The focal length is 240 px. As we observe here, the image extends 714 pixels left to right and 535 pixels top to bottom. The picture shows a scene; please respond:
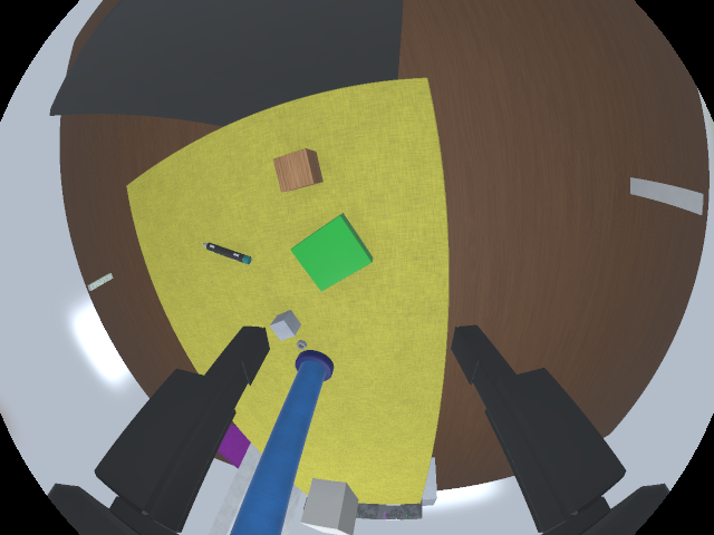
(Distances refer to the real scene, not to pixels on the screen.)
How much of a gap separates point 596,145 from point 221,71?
189.5 centimetres

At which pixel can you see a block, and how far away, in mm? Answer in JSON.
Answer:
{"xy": [298, 169], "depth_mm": 319}

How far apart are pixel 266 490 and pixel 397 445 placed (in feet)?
1.942

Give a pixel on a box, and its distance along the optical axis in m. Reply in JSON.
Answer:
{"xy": [333, 253], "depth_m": 0.389}

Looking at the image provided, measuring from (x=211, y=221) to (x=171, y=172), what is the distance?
0.168 meters

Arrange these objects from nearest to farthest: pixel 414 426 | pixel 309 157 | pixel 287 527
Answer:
pixel 309 157, pixel 414 426, pixel 287 527

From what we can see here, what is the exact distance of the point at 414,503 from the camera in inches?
38.58

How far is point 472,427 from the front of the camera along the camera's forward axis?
5.816 feet

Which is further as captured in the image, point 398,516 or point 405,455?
point 398,516

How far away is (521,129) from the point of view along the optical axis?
0.900 m

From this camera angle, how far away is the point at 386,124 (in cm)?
32.6

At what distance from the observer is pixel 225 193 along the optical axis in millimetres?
399

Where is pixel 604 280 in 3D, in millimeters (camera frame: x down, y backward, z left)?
(95, -1093, -1825)

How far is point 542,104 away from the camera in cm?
80.9

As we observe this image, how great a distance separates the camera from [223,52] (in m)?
0.339

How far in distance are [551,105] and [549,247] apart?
84.7 centimetres

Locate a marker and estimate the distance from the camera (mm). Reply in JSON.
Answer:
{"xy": [228, 253], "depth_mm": 428}

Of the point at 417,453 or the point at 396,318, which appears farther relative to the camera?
the point at 417,453

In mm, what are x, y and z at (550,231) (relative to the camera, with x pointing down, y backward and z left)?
(-211, -1067, -1127)

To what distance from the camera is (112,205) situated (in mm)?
1394
